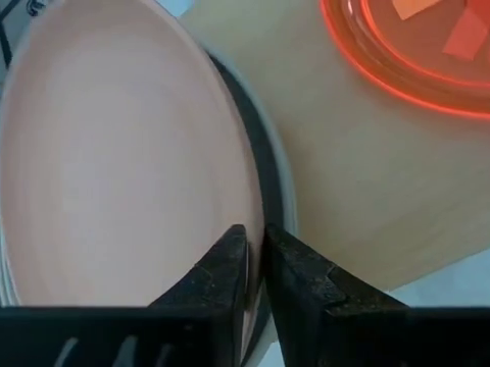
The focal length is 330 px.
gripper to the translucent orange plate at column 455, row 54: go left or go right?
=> right
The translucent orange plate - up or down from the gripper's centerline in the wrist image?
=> up
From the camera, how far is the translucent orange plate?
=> 13.8 centimetres
